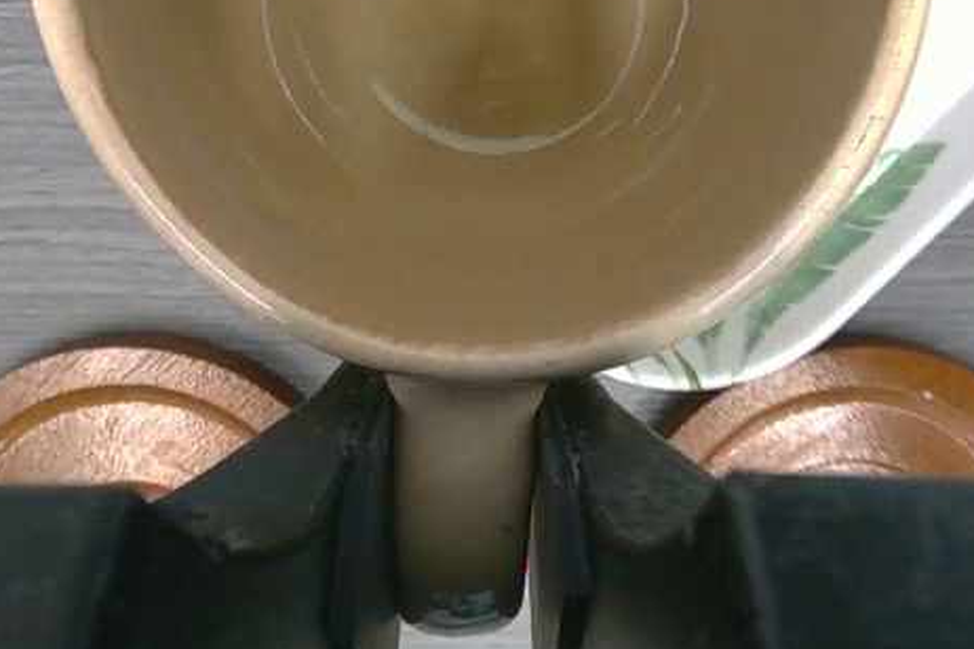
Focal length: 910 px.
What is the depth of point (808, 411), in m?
0.205
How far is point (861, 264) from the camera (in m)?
0.194
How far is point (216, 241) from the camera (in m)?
0.094
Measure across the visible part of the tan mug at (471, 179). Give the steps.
Physical size ≈ 7.3 cm
Opposite edges: (114, 179), (859, 179)
Size in the image = 859 - 114 = 745 px
